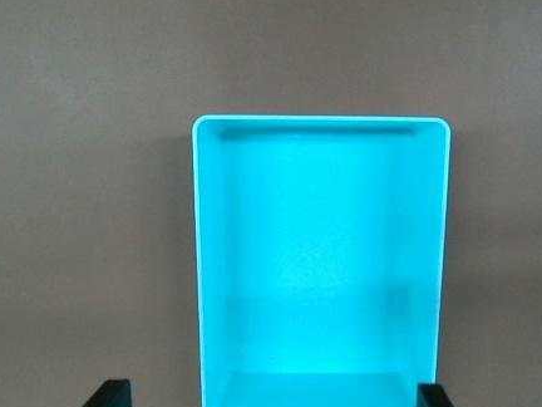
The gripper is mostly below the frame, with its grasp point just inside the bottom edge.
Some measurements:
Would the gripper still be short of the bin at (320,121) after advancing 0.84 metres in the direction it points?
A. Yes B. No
B
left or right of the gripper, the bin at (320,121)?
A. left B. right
B
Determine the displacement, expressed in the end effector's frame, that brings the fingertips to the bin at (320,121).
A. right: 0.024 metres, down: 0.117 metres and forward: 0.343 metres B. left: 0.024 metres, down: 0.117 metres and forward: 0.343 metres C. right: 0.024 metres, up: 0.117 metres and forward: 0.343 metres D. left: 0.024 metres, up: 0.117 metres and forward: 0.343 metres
C
